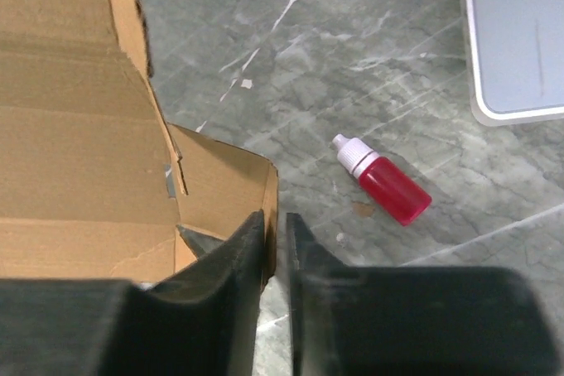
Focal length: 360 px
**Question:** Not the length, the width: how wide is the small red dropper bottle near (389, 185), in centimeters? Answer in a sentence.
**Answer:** The real width of the small red dropper bottle near (389, 185) is roughly 1.9cm.

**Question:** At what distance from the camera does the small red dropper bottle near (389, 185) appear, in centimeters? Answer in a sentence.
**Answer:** The small red dropper bottle near (389, 185) lies at roughly 17.9cm from the camera.

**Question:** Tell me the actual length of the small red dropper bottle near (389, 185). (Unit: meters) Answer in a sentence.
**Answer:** Lengthwise, the small red dropper bottle near (389, 185) comes in at around 0.059m.

